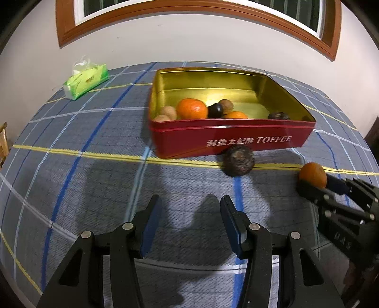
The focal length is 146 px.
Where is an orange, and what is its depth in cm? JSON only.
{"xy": [312, 175], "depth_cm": 12.2}
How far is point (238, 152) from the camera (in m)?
0.146
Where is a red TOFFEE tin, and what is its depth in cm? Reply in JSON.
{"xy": [237, 142], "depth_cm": 15.9}
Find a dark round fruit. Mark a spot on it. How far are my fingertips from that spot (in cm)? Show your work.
Where the fingertips would meet: at (190, 198), depth ≈ 13.1 cm
Dark round fruit: at (239, 161), depth ≈ 14.2 cm
Forward = object depth - fingertip depth = 14.2 - 13.1 = 1.1 cm
Right of the fingertips ≈ 5.0 cm
Down from the fingertips ≈ -3.4 cm
Total distance = √(forward² + right² + down²) = √(1.1² + 5.0² + (-3.4)²) = 6.1 cm
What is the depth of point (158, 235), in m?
0.115
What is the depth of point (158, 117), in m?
0.174
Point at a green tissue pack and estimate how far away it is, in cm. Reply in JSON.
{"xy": [85, 80], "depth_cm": 27.8}
